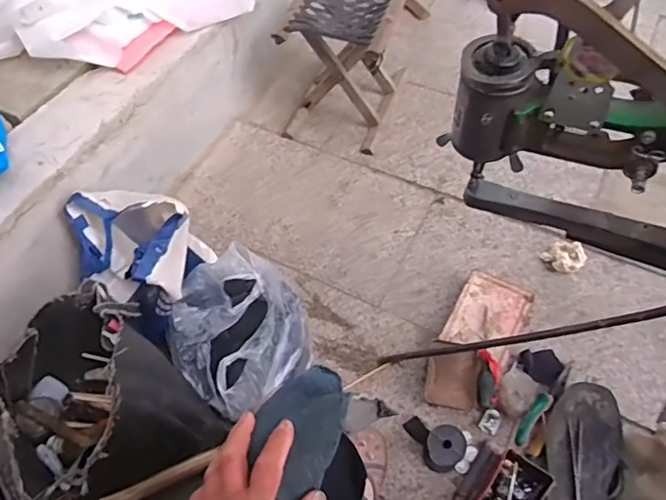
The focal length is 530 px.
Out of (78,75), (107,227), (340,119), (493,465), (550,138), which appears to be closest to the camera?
(550,138)

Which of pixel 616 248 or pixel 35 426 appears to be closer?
pixel 616 248

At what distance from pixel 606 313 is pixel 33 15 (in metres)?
1.185

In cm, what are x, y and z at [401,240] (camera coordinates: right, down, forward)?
(14.3, -2.0, 110.5)

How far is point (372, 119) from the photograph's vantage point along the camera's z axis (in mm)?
1234

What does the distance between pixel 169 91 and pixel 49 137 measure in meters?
0.243

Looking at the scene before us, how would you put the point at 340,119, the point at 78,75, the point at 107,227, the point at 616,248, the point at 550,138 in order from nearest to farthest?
the point at 550,138 < the point at 616,248 < the point at 107,227 < the point at 78,75 < the point at 340,119

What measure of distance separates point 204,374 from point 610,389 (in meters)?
0.687

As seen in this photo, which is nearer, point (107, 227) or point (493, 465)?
point (493, 465)

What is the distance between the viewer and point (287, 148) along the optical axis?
1237mm

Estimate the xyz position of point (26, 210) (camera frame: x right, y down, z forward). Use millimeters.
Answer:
(-509, -66, 882)

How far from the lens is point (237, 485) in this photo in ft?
1.379

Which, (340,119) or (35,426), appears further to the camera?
(340,119)

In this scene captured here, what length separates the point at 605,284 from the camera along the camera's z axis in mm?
997

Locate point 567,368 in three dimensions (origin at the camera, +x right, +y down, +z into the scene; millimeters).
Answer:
(408, 206, 925)

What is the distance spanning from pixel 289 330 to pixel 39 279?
1.588 feet

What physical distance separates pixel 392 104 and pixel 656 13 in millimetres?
775

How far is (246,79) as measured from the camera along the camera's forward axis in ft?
4.236

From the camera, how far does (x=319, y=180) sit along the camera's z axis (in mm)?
1187

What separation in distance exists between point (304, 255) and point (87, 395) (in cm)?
47.8

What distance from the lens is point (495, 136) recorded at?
0.466 metres

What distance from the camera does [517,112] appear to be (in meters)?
0.439

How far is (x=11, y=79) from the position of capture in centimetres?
104.7
